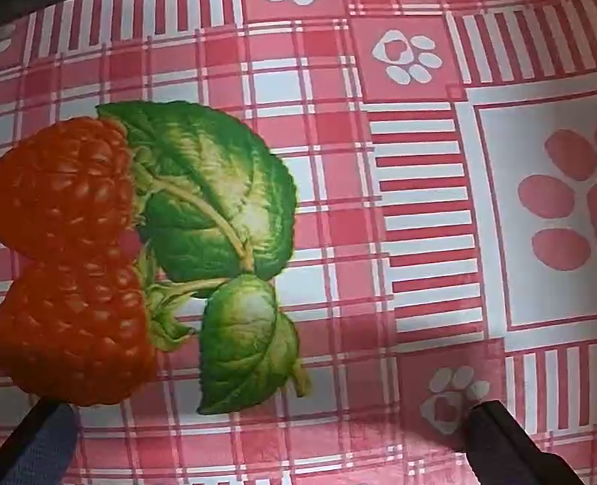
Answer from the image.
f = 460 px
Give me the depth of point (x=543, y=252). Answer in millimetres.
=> 128 mm.
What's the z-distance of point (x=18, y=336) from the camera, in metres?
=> 0.114 m.
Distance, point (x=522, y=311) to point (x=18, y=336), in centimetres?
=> 14.6 cm.
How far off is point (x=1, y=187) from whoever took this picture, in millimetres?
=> 119 mm.
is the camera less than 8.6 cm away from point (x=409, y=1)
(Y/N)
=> N.
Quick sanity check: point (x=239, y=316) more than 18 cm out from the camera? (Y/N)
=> N.
